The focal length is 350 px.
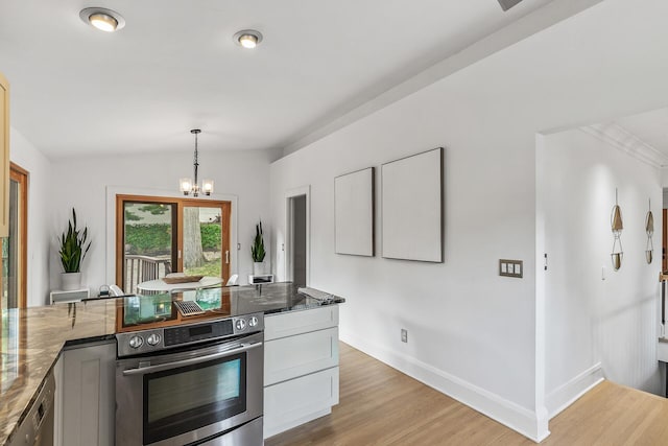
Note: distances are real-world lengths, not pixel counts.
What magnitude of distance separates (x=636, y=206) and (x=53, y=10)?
5.31 metres

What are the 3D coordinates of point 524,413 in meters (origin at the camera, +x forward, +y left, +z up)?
(2.34, -1.27, -1.27)

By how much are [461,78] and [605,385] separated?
2893 millimetres

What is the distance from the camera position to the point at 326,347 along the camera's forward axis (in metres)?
2.43

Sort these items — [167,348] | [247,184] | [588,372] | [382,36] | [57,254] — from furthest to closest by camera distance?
1. [247,184]
2. [57,254]
3. [588,372]
4. [382,36]
5. [167,348]

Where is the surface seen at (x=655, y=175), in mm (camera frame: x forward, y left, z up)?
(4477, -4111, 600)

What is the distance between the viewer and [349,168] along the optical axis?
13.4 ft

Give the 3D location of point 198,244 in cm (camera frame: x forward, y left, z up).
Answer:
(577, 223, -36)

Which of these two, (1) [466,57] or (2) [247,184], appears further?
(2) [247,184]

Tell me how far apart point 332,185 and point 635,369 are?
4.01m

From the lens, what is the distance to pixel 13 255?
3.28 metres

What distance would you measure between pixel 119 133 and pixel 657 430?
17.6ft

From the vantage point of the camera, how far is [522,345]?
7.80ft

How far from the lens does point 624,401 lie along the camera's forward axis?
276 cm

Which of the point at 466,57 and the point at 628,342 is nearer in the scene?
the point at 466,57

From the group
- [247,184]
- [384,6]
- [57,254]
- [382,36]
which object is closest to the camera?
[384,6]

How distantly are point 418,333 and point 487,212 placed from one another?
128 centimetres

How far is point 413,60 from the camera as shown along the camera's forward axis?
9.82 feet

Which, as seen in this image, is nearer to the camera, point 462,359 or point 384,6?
point 384,6

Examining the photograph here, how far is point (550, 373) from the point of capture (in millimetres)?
2594

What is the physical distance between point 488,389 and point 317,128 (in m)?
3.86

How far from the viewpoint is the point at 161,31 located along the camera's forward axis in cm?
197

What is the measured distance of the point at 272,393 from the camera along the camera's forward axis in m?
2.18
